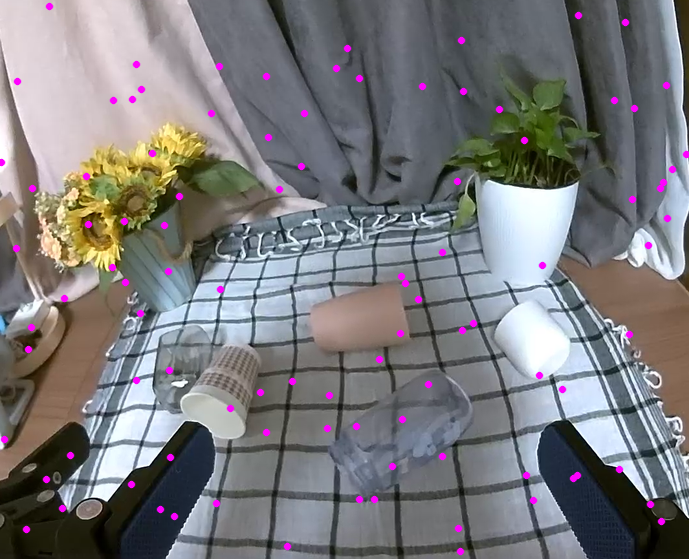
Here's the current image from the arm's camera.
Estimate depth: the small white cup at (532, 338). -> 36.3 centimetres
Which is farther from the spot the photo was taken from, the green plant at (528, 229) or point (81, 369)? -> Point (81, 369)
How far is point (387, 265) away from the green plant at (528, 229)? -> 22.2 centimetres
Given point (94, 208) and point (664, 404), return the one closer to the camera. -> Point (664, 404)
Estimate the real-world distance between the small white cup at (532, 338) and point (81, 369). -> 64.2 centimetres
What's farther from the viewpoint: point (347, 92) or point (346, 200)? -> Point (346, 200)
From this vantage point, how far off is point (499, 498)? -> 28.7 centimetres
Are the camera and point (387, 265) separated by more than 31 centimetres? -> Yes
